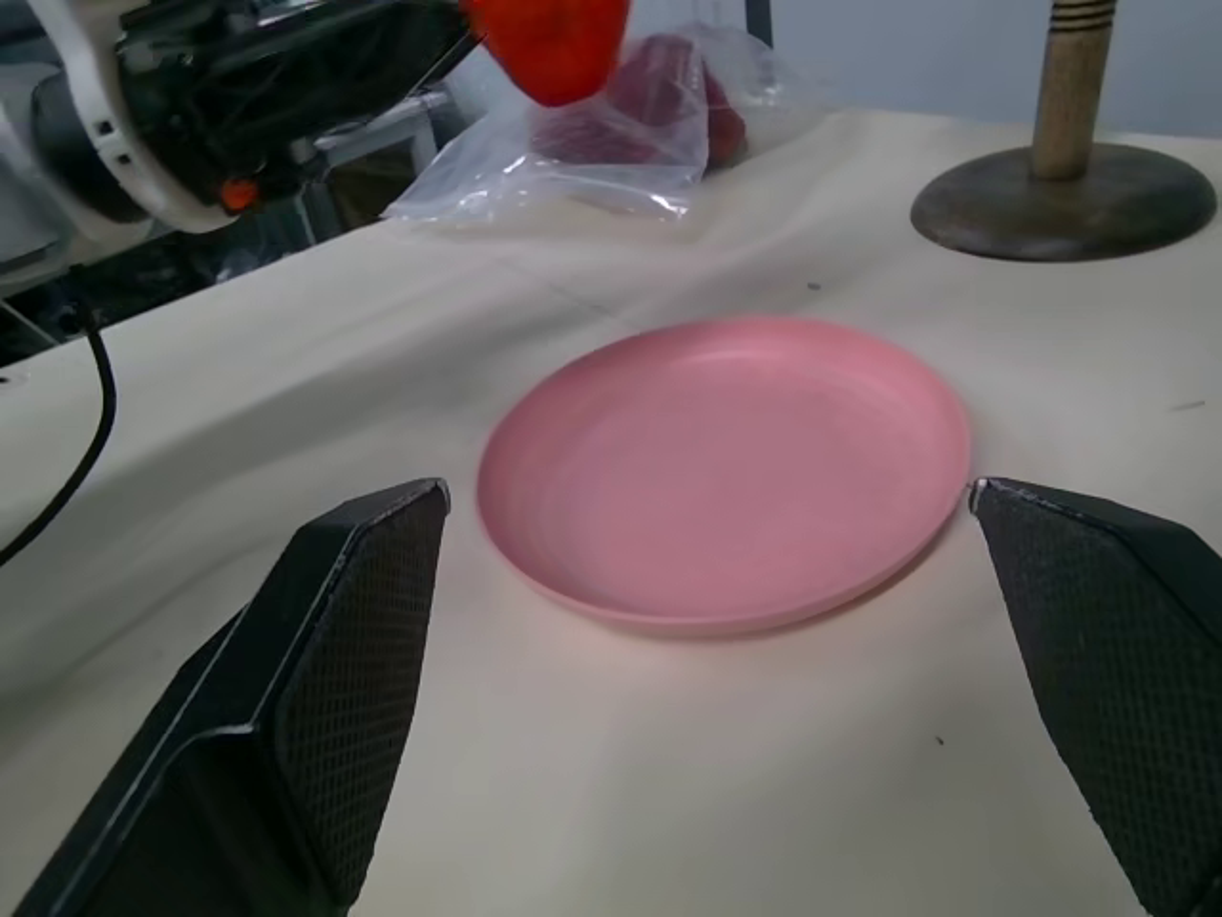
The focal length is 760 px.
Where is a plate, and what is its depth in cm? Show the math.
Position in the image: (724, 469)
Endpoints: (477, 501), (969, 452)
Apparent size = sqrt((969 - 477)^2 + (501 - 452)^2) = 494 px
Actual size ≈ 18.9 cm
Depth = focal length * actual size / apparent size = 760 * 18.9 / 494 = 29.1 cm
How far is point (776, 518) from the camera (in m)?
0.288
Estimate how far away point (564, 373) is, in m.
0.372
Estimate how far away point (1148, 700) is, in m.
0.068
